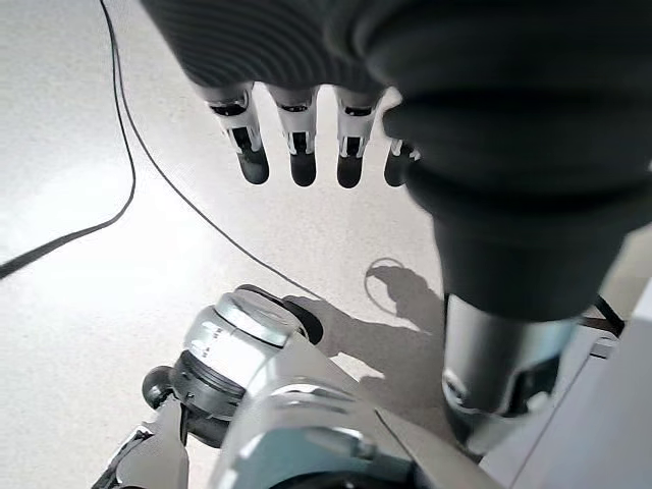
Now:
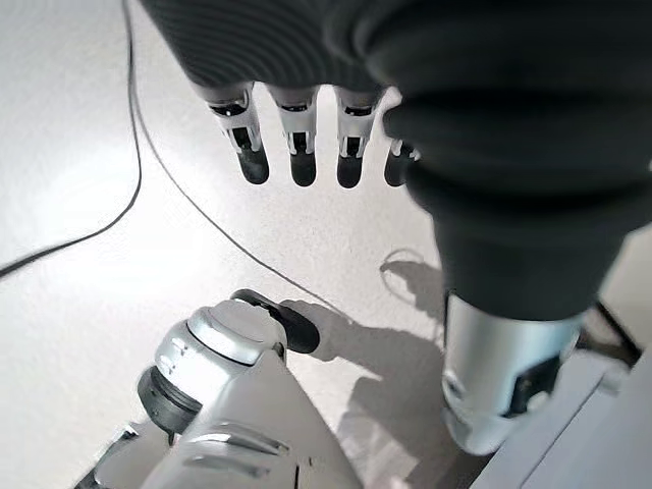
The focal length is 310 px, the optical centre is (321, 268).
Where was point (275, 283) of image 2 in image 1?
[275, 279]
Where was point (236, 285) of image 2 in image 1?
[237, 282]
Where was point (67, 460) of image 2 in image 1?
[71, 473]
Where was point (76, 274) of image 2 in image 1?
[71, 280]
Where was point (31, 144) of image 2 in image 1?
[17, 149]
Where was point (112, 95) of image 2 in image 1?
[100, 98]
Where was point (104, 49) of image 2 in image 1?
[89, 52]
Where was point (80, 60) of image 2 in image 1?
[66, 64]
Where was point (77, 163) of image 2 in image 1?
[67, 167]
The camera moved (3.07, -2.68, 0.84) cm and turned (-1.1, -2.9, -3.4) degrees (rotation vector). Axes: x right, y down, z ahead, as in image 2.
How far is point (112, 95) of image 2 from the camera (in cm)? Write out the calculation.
Match in image 1: (100, 98)
Lens distortion: small
Without the rotation = (100, 98) rotated by (1.1, 2.9, 3.4) degrees = (131, 84)
Parallax in x = 131 - 112 = 19 px
Pixels from centre = 131 - 321 = -190 px
Depth = (focal length × move right - pixels from centre × move ahead) / parallax = (310 × 3.07 - (-190) × 0.84) / 19 = (951.7 - (-159.6)) / 19 = 1111.3 / 19 = 58.5 cm
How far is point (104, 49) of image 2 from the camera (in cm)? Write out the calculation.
Match in image 1: (89, 52)
Lens distortion: small
Without the rotation = (89, 52) rotated by (1.1, 2.9, 3.4) degrees = (123, 38)
Parallax in x = 123 - 104 = 19 px
Pixels from centre = 123 - 321 = -198 px
Depth = (focal length × move right - pixels from centre × move ahead) / parallax = (310 × 3.07 - (-198) × 0.84) / 19 = (951.7 - (-166.32)) / 19 = 1118.02 / 19 = 58.8 cm
